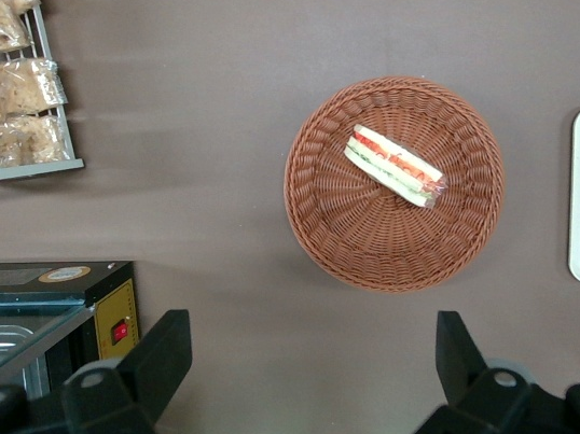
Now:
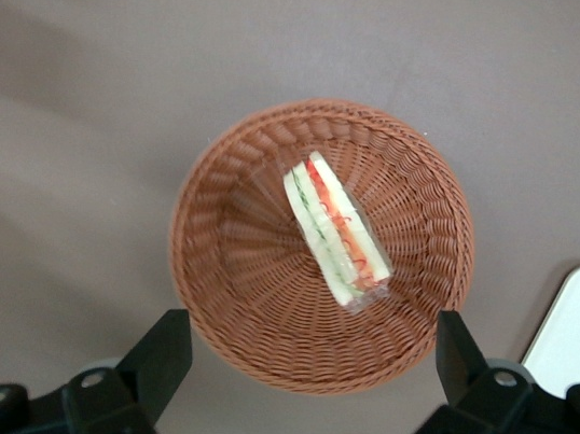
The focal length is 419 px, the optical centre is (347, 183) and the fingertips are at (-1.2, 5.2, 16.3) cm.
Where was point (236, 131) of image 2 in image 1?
[301, 136]
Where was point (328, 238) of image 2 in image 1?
[392, 172]
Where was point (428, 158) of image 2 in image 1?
[432, 91]
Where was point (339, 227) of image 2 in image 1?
[396, 163]
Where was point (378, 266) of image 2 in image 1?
[432, 172]
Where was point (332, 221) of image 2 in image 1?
[390, 161]
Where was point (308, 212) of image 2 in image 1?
[372, 164]
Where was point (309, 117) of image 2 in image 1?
[342, 104]
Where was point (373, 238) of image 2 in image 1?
[421, 158]
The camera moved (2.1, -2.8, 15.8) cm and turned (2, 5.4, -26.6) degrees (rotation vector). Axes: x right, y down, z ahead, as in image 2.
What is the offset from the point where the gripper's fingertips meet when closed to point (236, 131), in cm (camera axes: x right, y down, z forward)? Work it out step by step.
Match in image 1: (301, 136)
Lens distortion: small
Corrected for the turn = (301, 136) rotated by (-2, -5.4, 26.6) degrees = (285, 125)
Shift in x = 285 − 236 = 49 px
Pixels from centre = 285 − 347 = -62 px
Depth = (focal length × move right − pixels from centre × move ahead) ÷ shift = (419 × 2.1 − (-62) × 15.8) ÷ 49 = (879.9 − (-979.6)) ÷ 49 = 1859.5 ÷ 49 = 37.9 cm
Right of the camera = (x − centre x) × depth ÷ focal length = (236 − 347) × 37.9 ÷ 419 = -10.0 cm
Down from the camera = (y − centre y) × depth ÷ focal length = (131 − 183) × 37.9 ÷ 419 = -4.7 cm
Offset = (right, down, depth) − fingertips = (-10.0, -4.7, 37.9) − (-1.2, 5.2, 16.3) = (-8.8, -9.9, 21.6) cm
Between the fingers? no
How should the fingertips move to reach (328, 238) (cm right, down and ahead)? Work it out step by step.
Match in image 1: (392, 172)
Lens distortion: small
Corrected for the turn = (392, 172) rotated by (-2, -5.4, 26.6) degrees = (351, 198)
Shift in y = 198 − 238 = -40 px
Pixels from centre = 198 − 183 = 15 px
Depth = (focal length × move down − pixels from centre × move ahead) ÷ shift = (419 × (-2.8) − 15 × 15.8) ÷ (-40) = (-1173.2 − 237) ÷ (-40) = -1410.2 ÷ (-40) = 35.3 cm
Right of the camera = (x − centre x) × depth ÷ focal length = (328 − 347) × 35.3 ÷ 419 = -1.6 cm
Down from the camera = (y − centre y) × depth ÷ focal length = (238 − 183) × 35.3 ÷ 419 = 4.6 cm
Offset = (right, down, depth) − fingertips = (-1.6, 4.6, 35.3) − (-1.2, 5.2, 16.3) = (-0.4, -0.6, 19.0) cm
Between the fingers? no
